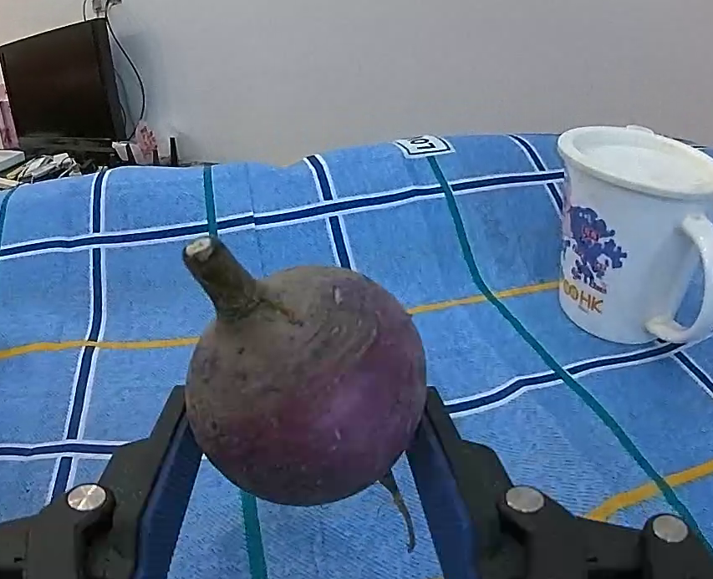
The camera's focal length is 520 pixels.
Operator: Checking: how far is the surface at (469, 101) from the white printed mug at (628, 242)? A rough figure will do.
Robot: 1049 millimetres.
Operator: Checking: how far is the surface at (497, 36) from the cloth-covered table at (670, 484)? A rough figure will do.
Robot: 1124 millimetres.
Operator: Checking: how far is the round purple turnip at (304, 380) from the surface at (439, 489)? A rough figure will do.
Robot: 32 millimetres.
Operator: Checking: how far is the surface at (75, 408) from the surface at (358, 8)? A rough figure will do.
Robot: 1225 millimetres.
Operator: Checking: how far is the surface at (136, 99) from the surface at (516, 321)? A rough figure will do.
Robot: 1747 millimetres.
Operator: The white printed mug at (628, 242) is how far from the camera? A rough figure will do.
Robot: 227 millimetres.
